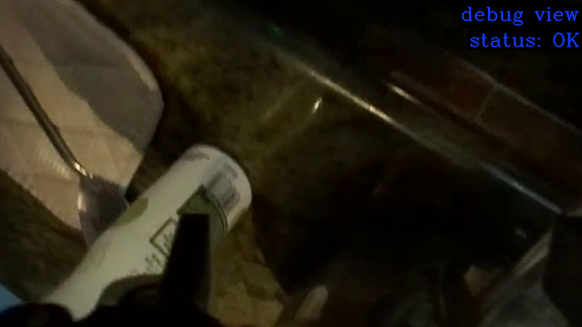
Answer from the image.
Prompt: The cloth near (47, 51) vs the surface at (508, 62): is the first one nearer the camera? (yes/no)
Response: yes

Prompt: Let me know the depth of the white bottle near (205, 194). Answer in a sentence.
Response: It's about 351mm away.

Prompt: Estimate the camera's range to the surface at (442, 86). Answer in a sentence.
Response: The surface at (442, 86) sits about 439mm away.

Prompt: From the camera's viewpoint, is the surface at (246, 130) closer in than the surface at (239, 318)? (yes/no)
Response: yes

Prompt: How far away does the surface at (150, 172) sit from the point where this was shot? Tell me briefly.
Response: Approximately 419mm.

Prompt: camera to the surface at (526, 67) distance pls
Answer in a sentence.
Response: I'd estimate 441mm.

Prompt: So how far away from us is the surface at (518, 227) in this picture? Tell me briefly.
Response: 310mm, roughly.

